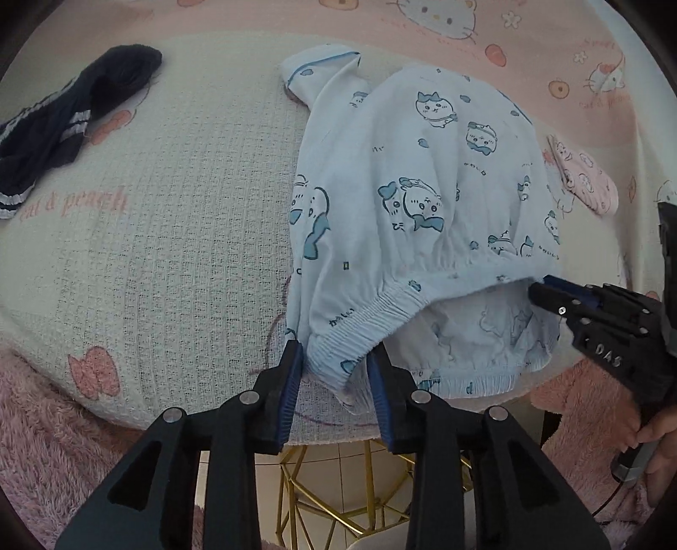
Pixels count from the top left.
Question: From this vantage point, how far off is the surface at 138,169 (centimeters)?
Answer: 15.3

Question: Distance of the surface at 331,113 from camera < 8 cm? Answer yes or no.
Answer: No.

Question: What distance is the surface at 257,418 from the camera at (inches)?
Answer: 2.8

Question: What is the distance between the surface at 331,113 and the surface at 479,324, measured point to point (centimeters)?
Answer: 18.1

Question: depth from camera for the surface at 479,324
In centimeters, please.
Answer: 15.1

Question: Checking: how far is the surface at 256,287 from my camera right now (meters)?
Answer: 0.156

